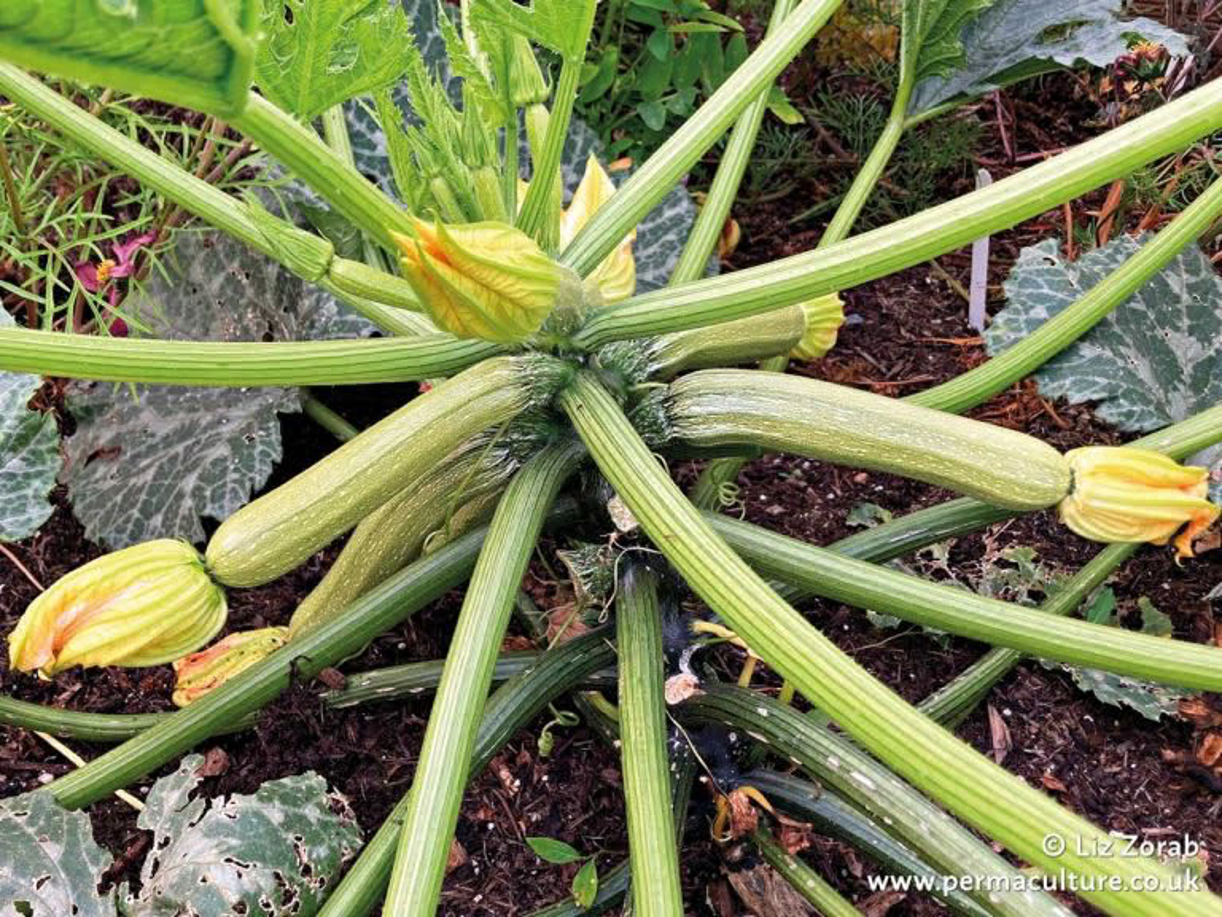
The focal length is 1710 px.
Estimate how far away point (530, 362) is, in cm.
68.7
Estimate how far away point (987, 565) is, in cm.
92.5
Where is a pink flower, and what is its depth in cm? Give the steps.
Location: (113, 273)
Edge pixels: (110, 331), (134, 236)
Apparent span = sqrt((134 - 110)^2 + (331 - 236)^2) = 98 px
True span ≈ 5.5 cm
Distance from the camera = focal length * true span / apparent span = 1710 * 5.5 / 98 = 96.0 cm
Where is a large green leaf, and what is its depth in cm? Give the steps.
Location: (193, 427)
Edge pixels: (107, 542), (272, 265)
Apparent span = sqrt((272 - 107)^2 + (542 - 265)^2) = 322 px
True span ≈ 17.6 cm
Distance from the camera = focal length * true span / apparent span = 1710 * 17.6 / 322 = 93.5 cm
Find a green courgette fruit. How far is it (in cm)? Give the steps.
Location: (864, 433)
Edge pixels: (667, 395), (1071, 478)
Apparent span = sqrt((1071 - 667)^2 + (478 - 395)^2) = 412 px
True span ≈ 16.6 cm
Distance from the camera = focal length * true span / apparent span = 1710 * 16.6 / 412 = 68.9 cm
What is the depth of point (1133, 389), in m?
0.861
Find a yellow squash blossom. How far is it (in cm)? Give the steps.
Location: (121, 612)
Edge pixels: (8, 645), (218, 586)
Apparent span = sqrt((218 - 8)^2 + (645 - 586)^2) = 218 px
True span ≈ 8.6 cm
Distance from the camera = focal length * true span / apparent span = 1710 * 8.6 / 218 = 67.5 cm
